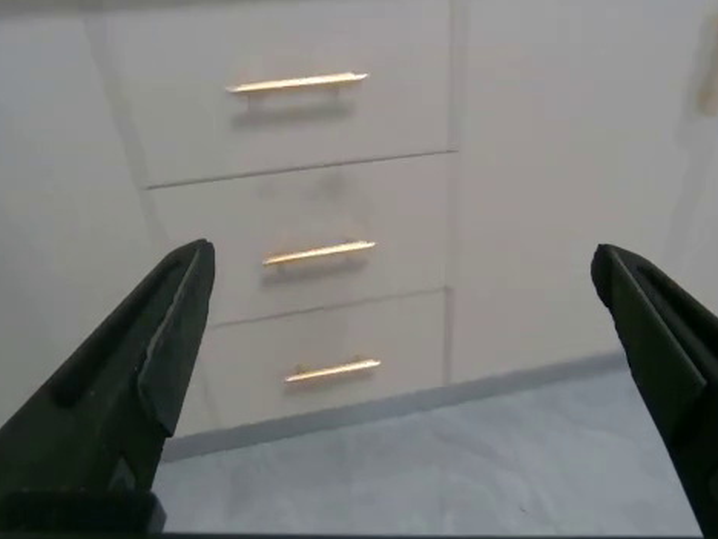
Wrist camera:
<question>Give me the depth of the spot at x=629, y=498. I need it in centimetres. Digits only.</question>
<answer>78.1</answer>
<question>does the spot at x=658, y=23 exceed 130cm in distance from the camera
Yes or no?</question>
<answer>no</answer>
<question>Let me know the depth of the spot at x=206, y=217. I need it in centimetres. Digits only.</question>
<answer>65.1</answer>
